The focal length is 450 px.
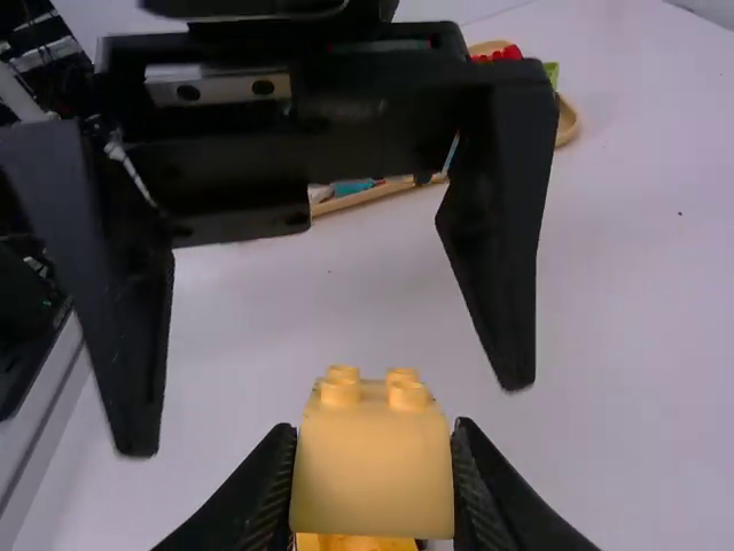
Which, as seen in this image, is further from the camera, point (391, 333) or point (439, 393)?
point (391, 333)

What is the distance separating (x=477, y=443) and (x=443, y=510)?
0.050 feet

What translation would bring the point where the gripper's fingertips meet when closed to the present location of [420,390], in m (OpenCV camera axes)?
(0.011, -0.010, 0.008)

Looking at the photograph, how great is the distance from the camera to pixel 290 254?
415mm

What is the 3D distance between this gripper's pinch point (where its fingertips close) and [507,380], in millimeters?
43

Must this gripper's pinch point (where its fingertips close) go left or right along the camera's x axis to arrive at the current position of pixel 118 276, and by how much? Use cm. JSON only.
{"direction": "left", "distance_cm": 6.0}

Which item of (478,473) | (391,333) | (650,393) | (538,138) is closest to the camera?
(478,473)

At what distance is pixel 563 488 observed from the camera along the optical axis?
0.717ft

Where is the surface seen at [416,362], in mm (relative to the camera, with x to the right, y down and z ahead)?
(32, 53, 294)

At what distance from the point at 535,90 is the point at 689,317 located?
218 millimetres

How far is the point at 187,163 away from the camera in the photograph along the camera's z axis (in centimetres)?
12.9

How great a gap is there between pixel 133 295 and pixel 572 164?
1.230 feet

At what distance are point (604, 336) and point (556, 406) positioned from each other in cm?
5.6

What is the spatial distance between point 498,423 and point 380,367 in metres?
0.084

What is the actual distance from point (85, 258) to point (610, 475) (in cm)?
23.7

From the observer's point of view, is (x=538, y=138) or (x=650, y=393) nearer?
(x=538, y=138)

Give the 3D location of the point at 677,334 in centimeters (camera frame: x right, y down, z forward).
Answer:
(17.7, 3.1, 25.6)

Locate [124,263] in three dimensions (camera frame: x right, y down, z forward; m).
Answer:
(-0.062, -0.004, 0.114)

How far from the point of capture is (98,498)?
293 millimetres

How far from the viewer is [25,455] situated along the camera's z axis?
0.314m

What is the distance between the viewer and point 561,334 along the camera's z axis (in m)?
0.277

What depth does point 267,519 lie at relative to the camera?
69 mm

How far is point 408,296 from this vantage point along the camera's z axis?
336 mm

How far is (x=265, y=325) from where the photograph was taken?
35.9 cm

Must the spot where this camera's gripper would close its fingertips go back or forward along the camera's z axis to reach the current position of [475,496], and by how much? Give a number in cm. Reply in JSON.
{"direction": "back", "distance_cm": 2.4}

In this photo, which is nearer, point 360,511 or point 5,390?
point 360,511

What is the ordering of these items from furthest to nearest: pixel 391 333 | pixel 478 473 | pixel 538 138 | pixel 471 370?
1. pixel 391 333
2. pixel 471 370
3. pixel 538 138
4. pixel 478 473
